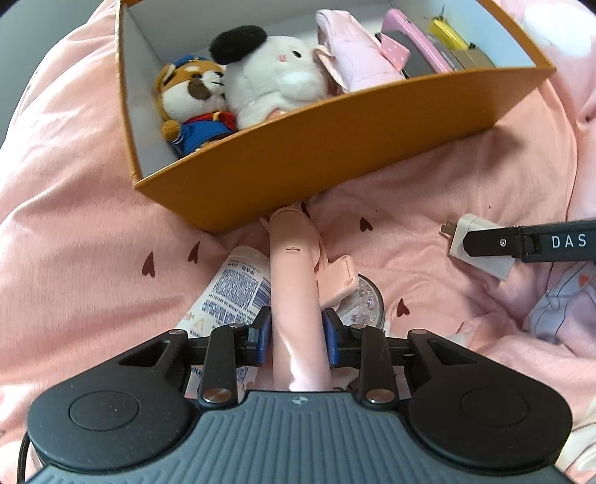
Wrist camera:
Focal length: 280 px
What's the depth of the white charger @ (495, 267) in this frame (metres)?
0.165 m.
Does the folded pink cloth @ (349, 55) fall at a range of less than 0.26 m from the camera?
Yes.
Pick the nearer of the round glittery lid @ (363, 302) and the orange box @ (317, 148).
The orange box.
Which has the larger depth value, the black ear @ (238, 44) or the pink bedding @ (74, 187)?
The black ear.
